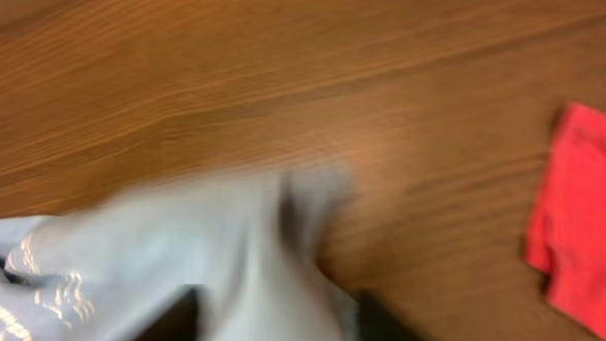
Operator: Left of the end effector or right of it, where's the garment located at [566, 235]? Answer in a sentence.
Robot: The side of the gripper that the garment located at [566, 235] is on is the right.
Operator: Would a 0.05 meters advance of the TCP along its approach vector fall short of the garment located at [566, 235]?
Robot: Yes.
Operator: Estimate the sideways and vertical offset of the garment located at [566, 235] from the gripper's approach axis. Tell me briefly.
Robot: The gripper should go 0.181 meters right and 0.044 meters down.
